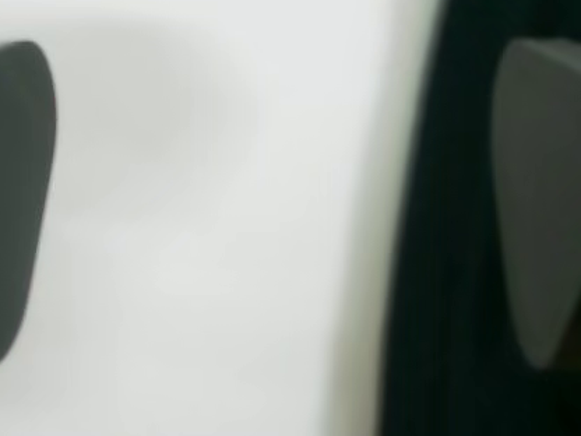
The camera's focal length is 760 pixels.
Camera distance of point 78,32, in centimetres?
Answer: 16.5 centimetres.
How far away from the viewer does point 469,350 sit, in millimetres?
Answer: 164 millimetres.
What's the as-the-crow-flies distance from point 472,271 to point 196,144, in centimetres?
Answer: 6.5 centimetres.
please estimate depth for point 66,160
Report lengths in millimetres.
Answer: 169 millimetres.
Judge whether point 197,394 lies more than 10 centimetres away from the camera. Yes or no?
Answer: Yes.
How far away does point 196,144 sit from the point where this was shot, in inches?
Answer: 6.6 inches.
